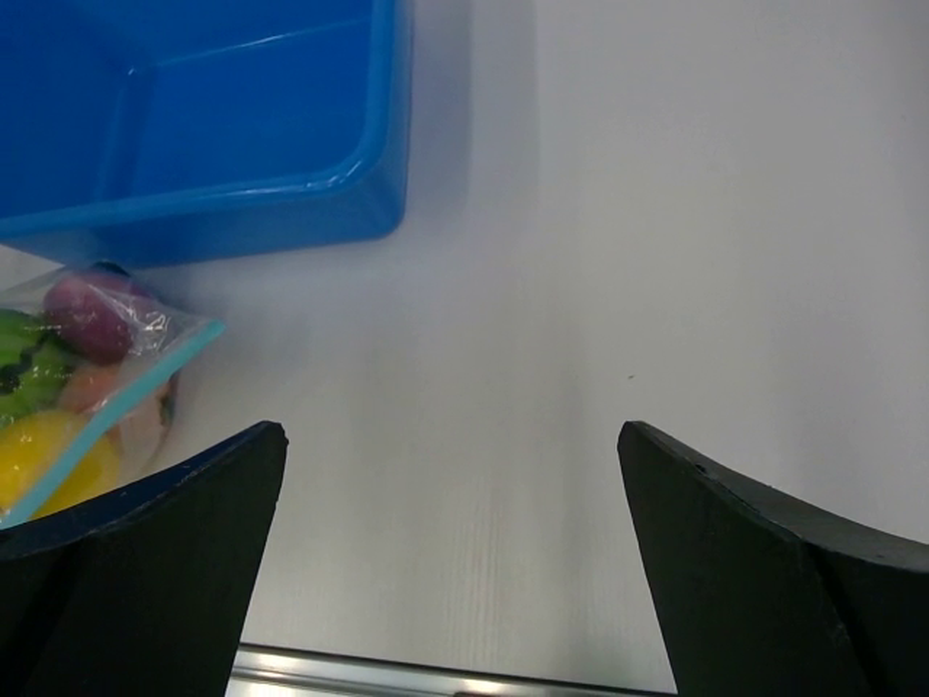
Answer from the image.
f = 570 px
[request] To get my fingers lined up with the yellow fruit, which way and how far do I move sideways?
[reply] Left: 273 mm.
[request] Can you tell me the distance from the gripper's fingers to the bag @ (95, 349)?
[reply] ~352 mm.
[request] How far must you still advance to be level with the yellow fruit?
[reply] ~109 mm.
